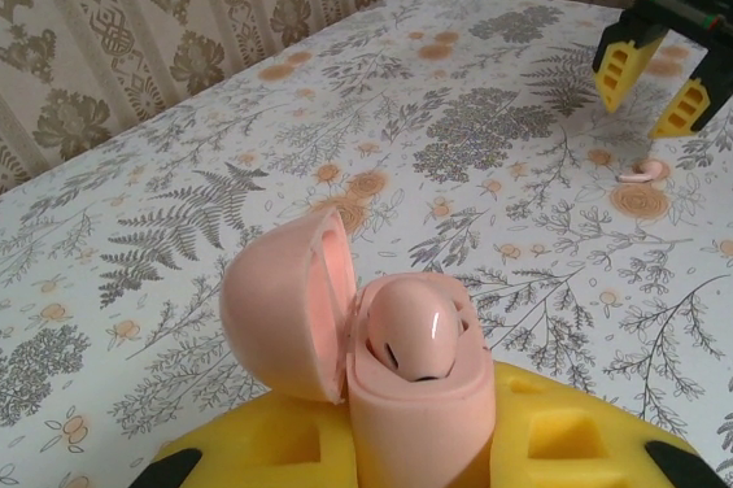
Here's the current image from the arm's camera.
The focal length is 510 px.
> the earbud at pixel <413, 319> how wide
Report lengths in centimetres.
1.2
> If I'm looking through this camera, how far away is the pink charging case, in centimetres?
6.0
